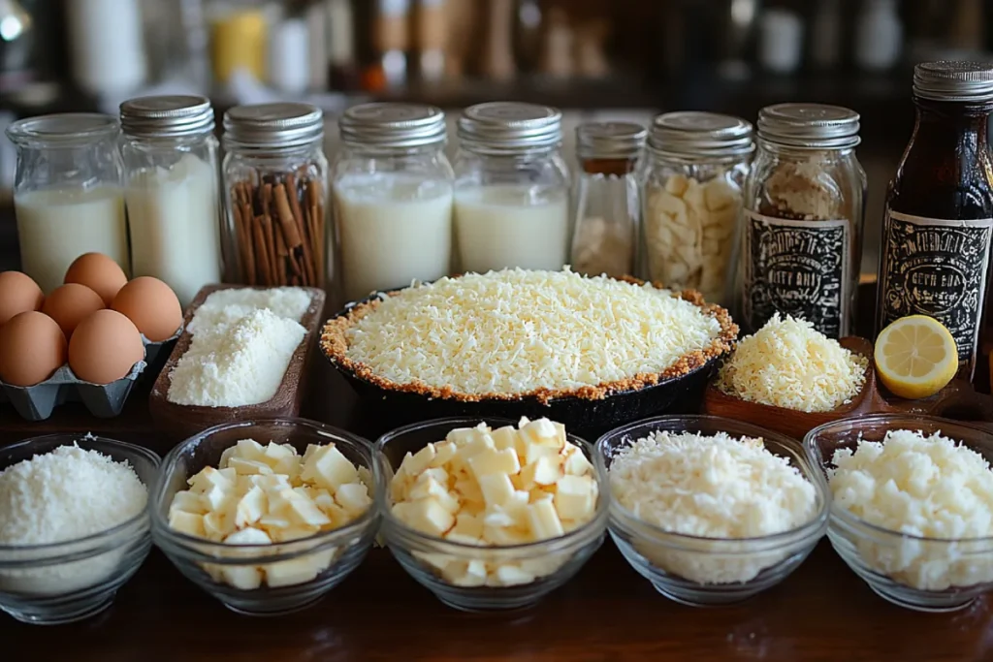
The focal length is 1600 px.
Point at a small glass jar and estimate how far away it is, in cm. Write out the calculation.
Position in the image: (802, 218)
Edges: (798, 316), (811, 104)
Size in the image = √((811 - 798)² + (316 - 104)²) = 212 px
Real size ≈ 12.9 cm
Depth = focal length · real size / size in the image = 1600 · 12.9 / 212 = 97.4 cm
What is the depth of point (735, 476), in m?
0.777
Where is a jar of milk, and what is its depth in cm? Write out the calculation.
Position in the image: (172, 192)
Edges: (162, 96), (183, 306)
Size in the image = √((183 - 162)² + (306 - 96)²) = 211 px
Real size ≈ 13.7 cm
Depth = focal length · real size / size in the image = 1600 · 13.7 / 211 = 103.9 cm
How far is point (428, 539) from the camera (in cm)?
75.0
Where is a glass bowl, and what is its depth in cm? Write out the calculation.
Position in the image: (702, 554)
Edges: (596, 461), (805, 556)
Size in the image = √((805 - 596)² + (556 - 461)²) = 230 px
Real size ≈ 11.0 cm
Depth = focal length · real size / size in the image = 1600 · 11.0 / 230 = 76.5 cm
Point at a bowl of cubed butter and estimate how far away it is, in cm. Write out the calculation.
Position in the image: (489, 507)
Edges: (377, 491), (606, 525)
Size in the image = √((606 - 377)² + (525 - 491)²) = 232 px
Real size ≈ 11.1 cm
Depth = focal length · real size / size in the image = 1600 · 11.1 / 232 = 76.6 cm
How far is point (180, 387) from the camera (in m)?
0.876
